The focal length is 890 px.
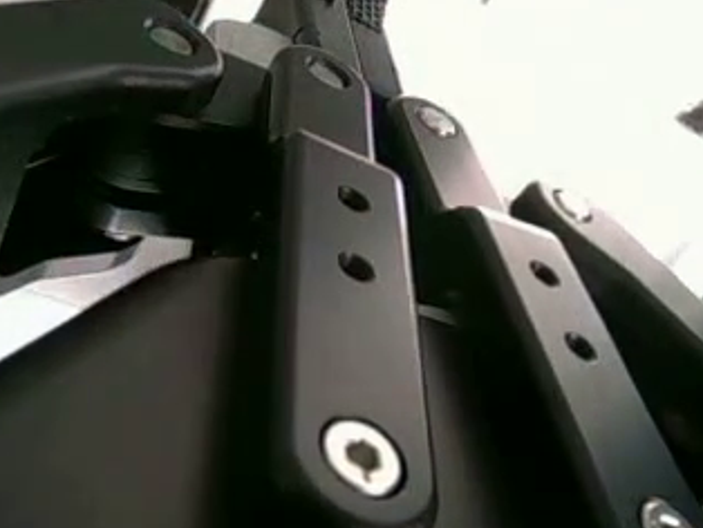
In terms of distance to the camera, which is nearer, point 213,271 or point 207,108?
point 213,271

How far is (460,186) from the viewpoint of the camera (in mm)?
124

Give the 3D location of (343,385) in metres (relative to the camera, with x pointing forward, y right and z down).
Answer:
(0.075, -0.001, 0.010)

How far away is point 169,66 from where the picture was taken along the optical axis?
0.359 feet

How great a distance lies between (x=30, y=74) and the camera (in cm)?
9.6

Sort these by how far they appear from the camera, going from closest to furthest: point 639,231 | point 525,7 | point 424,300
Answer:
point 424,300, point 525,7, point 639,231

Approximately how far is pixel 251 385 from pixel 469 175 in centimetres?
6.3

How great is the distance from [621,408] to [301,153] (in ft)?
0.147

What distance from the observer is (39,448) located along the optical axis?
2.63 inches

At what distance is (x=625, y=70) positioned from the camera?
0.199 metres

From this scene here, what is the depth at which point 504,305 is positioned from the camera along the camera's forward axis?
0.100 meters

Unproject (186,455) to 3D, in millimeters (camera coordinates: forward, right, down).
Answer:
(72, -14, 16)

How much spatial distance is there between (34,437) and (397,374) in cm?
3.1

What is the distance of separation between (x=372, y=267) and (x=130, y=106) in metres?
0.038

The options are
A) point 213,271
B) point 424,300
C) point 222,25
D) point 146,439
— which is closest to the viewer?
point 146,439

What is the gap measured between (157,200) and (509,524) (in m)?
0.064

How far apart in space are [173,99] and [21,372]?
0.157 ft

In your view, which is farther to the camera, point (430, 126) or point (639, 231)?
point (639, 231)

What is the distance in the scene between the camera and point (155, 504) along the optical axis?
0.067 metres

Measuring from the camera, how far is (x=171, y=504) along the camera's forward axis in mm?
68

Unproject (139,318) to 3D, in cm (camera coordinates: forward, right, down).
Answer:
(8.3, -2.0, 0.5)

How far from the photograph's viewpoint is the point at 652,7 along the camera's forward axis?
0.190 meters

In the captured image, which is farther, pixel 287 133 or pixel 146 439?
pixel 287 133
